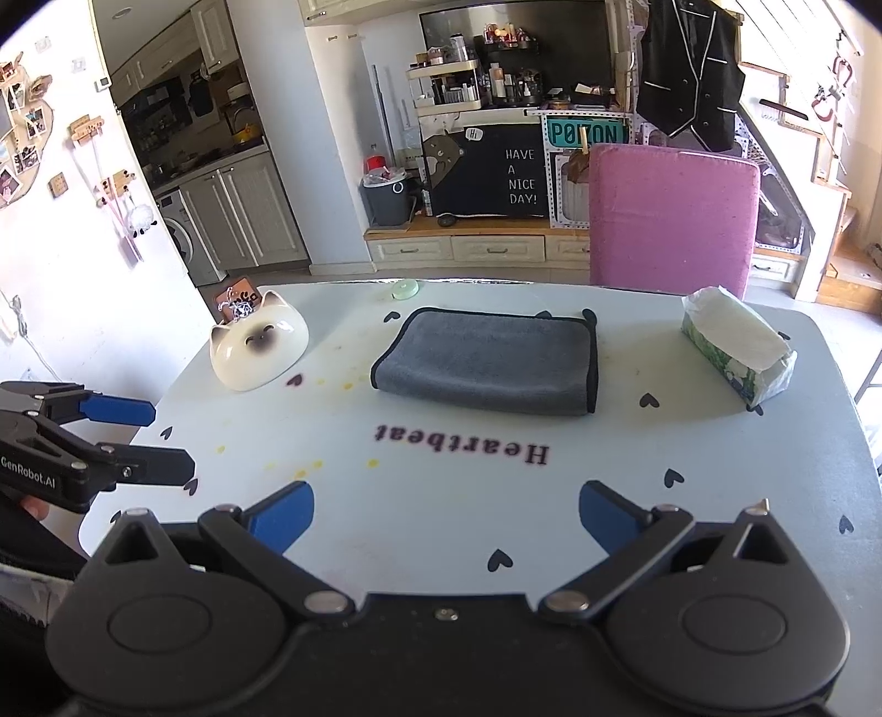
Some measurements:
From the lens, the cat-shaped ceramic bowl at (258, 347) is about 59.6 cm away.
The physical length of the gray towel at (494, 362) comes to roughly 30.4 cm.
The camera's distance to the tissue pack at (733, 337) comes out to 44.9 cm.
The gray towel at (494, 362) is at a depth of 56.8 cm.
